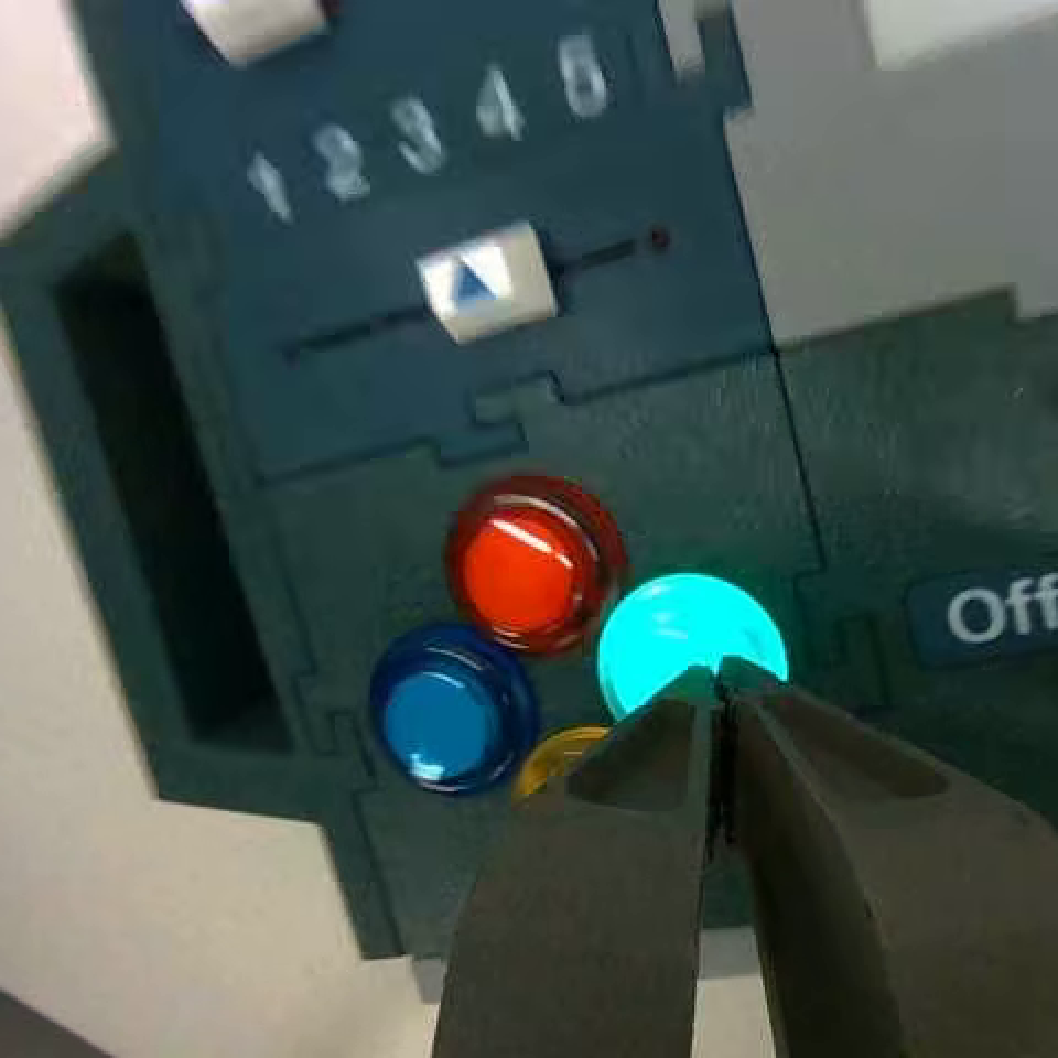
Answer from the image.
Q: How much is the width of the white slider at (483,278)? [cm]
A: around 1.9 cm
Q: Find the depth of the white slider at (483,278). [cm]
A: around 14.5 cm
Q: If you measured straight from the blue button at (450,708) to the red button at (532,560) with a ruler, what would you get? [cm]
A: around 3.2 cm
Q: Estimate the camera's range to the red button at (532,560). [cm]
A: around 15.8 cm
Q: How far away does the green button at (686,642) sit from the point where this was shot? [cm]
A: around 15.6 cm
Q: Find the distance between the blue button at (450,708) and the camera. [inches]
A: around 6.5 in
